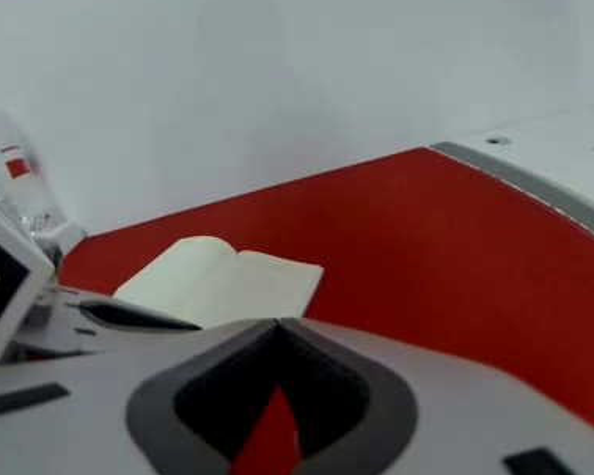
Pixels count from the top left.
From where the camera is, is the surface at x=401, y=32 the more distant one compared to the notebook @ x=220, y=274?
yes
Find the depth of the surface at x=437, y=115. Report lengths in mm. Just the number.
528
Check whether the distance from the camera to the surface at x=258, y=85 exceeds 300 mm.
yes
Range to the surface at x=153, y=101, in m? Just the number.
0.470
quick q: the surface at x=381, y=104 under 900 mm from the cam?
yes
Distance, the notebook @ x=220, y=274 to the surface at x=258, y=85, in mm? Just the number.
430
